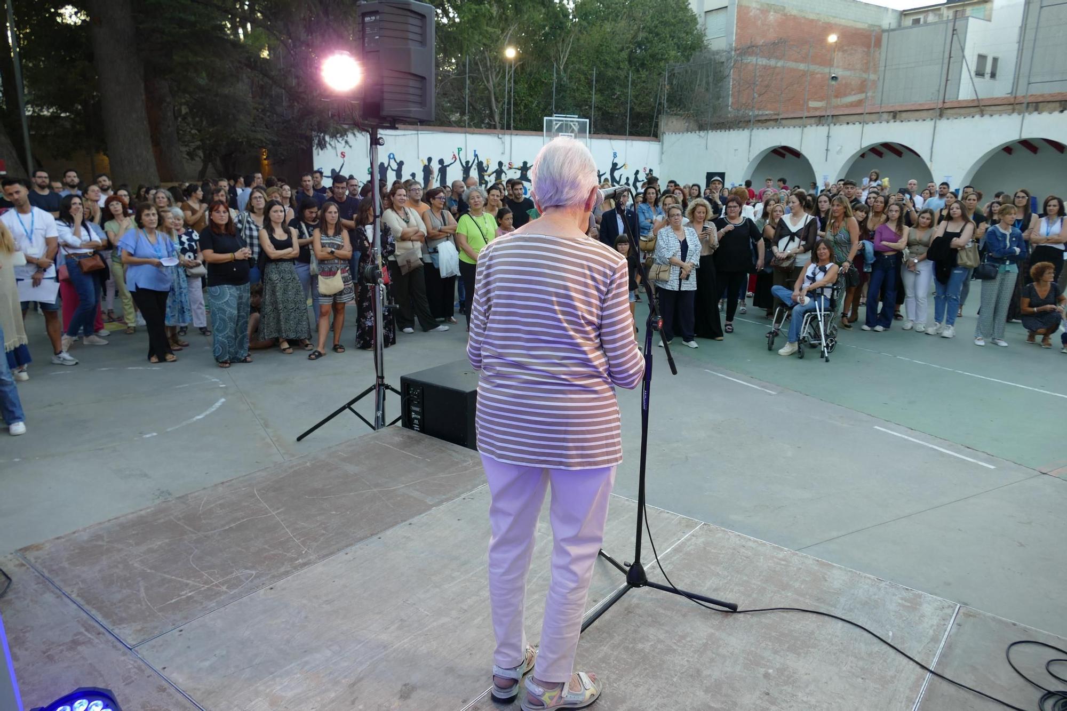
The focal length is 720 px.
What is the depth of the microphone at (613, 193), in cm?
323.6
